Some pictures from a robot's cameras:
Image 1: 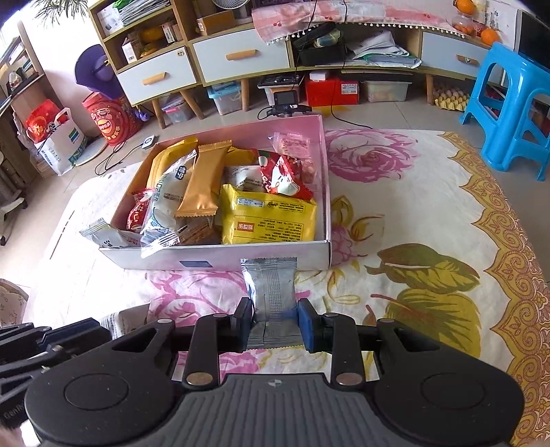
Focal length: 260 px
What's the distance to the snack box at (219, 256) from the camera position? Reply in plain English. Looking through the camera, the snack box at (219, 256) is about 22.1 cm away.
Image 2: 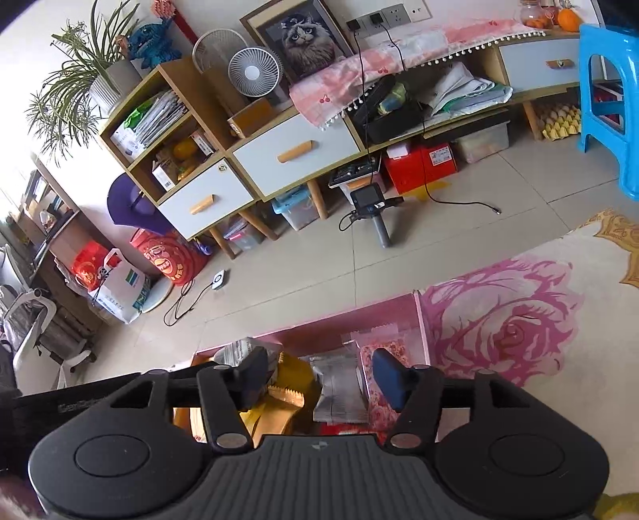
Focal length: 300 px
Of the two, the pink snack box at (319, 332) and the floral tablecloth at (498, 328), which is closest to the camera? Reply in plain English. Comparing the pink snack box at (319, 332) with the floral tablecloth at (498, 328), the nearer to the camera is the floral tablecloth.
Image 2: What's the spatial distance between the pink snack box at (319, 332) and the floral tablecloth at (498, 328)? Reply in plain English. The Euclidean distance from the pink snack box at (319, 332) to the floral tablecloth at (498, 328) measures 15.2 cm.
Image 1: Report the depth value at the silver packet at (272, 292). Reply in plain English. Judging by eye, the silver packet at (272, 292) is 13.7 cm from the camera.
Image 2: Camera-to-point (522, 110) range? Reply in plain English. The camera is separated from point (522, 110) by 76.5 cm.
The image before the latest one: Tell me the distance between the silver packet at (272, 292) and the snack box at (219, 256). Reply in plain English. Going straight from the silver packet at (272, 292) to the snack box at (219, 256) covers 9.8 cm.
